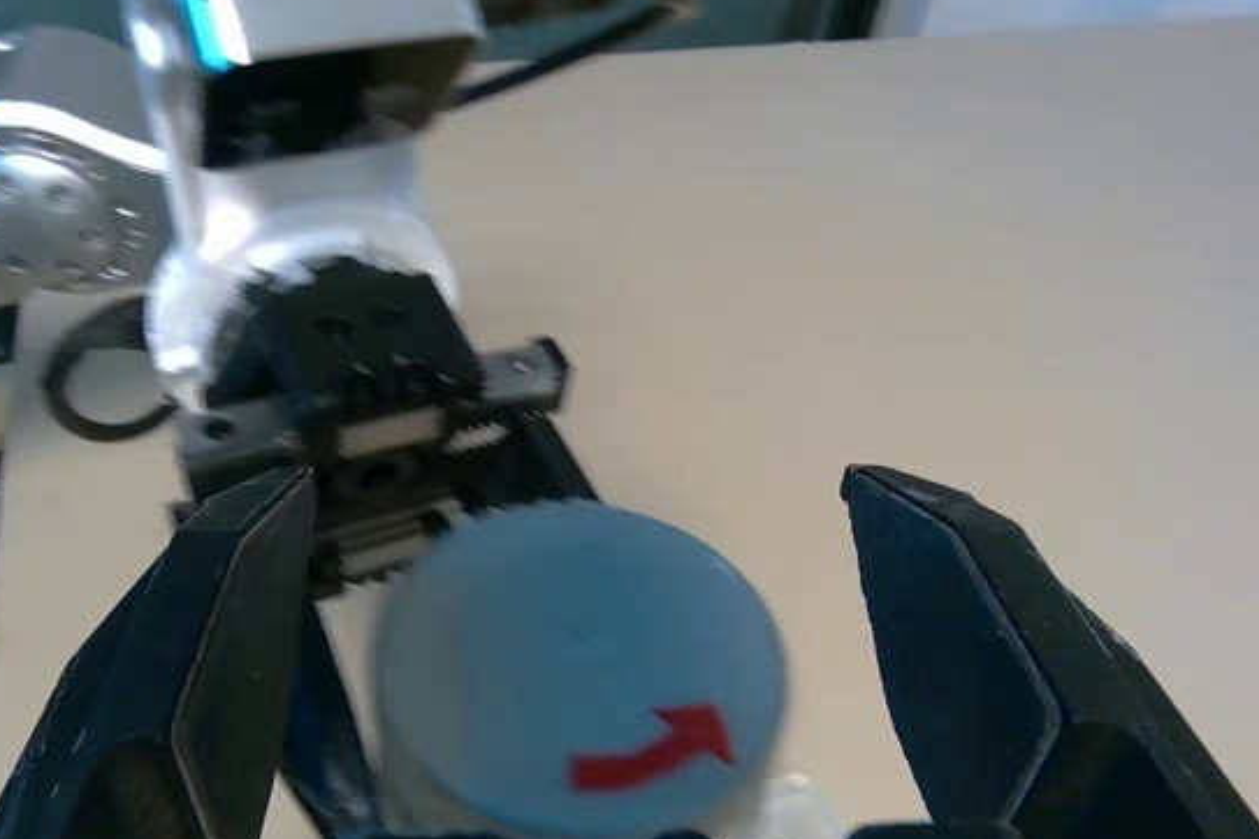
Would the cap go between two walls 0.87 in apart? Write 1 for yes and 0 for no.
0
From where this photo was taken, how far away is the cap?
4.4 in
